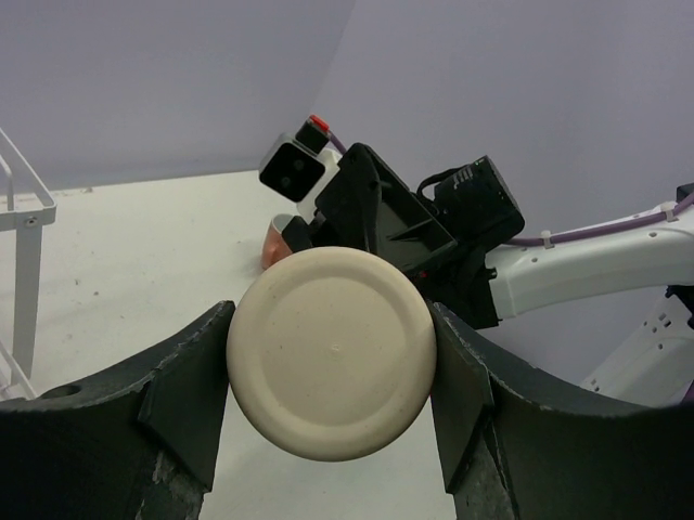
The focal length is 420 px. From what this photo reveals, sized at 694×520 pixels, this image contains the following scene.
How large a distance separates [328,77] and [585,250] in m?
0.754

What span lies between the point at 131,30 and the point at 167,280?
1.156ft

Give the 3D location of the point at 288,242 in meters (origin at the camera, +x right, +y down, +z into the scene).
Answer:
(-0.049, -0.016, 0.321)

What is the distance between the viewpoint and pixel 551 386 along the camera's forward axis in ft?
0.256

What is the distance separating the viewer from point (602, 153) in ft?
2.222

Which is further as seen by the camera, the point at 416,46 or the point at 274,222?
the point at 416,46

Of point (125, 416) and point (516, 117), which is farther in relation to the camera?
point (516, 117)

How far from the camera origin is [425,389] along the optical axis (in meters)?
0.118

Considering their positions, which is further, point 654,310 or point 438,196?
point 654,310

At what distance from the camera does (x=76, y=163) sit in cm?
65.8

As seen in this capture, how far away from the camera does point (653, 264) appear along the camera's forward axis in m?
0.353

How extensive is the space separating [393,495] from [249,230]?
0.485m

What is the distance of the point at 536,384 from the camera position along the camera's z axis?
0.078 m

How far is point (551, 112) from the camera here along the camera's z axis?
707mm

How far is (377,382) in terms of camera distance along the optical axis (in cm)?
11.5

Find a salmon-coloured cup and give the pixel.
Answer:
(278, 241)

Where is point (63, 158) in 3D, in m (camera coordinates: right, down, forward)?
(-0.444, -0.160, 0.639)

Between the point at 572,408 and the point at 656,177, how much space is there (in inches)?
28.98
